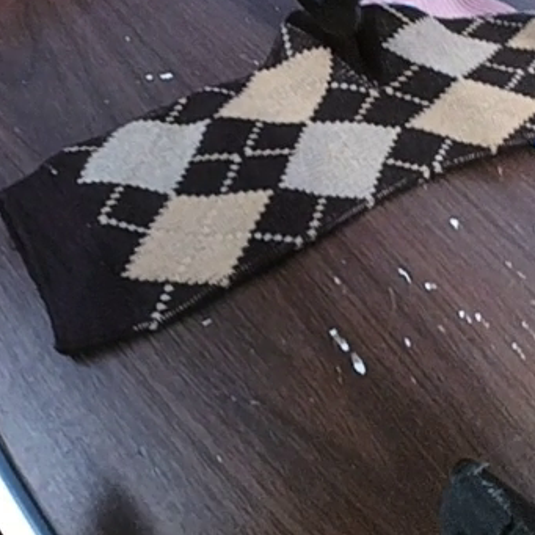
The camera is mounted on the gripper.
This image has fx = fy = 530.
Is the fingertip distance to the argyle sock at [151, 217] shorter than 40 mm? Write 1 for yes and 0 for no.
0
